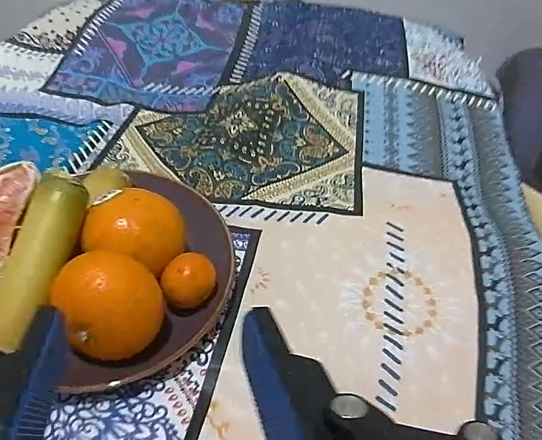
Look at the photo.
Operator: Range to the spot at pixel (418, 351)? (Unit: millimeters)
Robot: 272 mm
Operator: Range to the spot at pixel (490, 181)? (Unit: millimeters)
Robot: 416 mm
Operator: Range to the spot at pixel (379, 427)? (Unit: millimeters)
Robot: 78 mm
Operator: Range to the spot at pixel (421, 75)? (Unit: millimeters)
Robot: 493 mm
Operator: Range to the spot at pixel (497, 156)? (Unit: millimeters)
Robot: 433 mm
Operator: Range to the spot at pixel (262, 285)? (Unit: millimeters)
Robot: 302 mm
